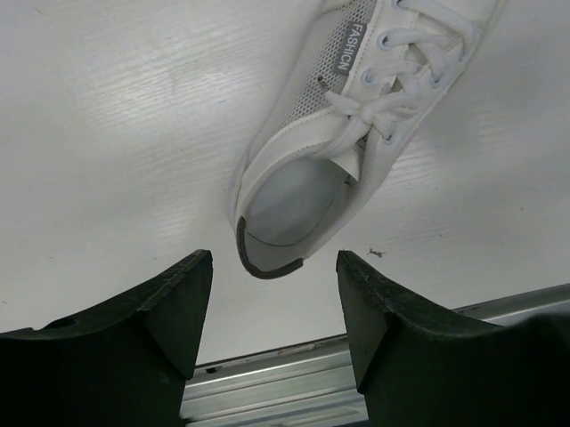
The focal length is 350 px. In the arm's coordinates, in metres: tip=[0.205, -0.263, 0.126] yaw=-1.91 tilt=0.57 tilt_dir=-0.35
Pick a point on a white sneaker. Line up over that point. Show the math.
White sneaker: at (378, 61)
Where the gripper would land: (278, 194)
Error right in the image: about 0.051 m
Error up in the image: about 0.082 m
Image right, in the arm's axes = (cos(yaw), sin(yaw)) = (cos(-1.91), sin(-1.91)) = (-0.333, -0.943)
Image up, in the arm's axes = (-sin(yaw), cos(yaw)) = (0.943, -0.333)
Move = error right * image right + error up * image up = 0.051 * (-0.333, -0.943) + 0.082 * (0.943, -0.333) = (0.060, -0.075) m
New position = tip + move = (0.205, -0.263) + (0.060, -0.075) = (0.265, -0.338) m
Length of the move = sqrt(0.060^2 + (-0.075)^2) = 0.096 m
Lined up to begin with (within 0.02 m)? 0.096 >= 0.02, so no
